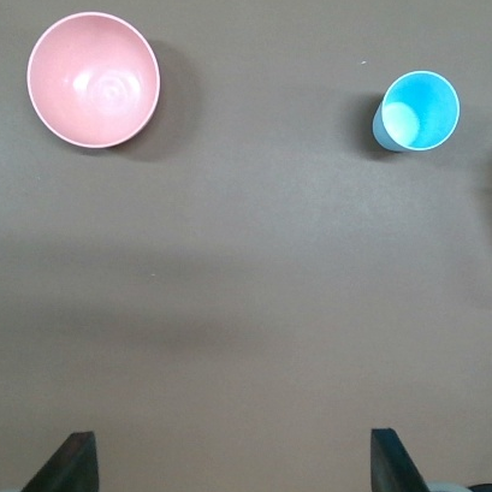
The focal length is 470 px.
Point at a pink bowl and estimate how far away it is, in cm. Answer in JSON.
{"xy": [93, 69], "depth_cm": 51.3}
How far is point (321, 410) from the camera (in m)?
0.57
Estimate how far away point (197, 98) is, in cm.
53.0
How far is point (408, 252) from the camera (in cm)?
55.3
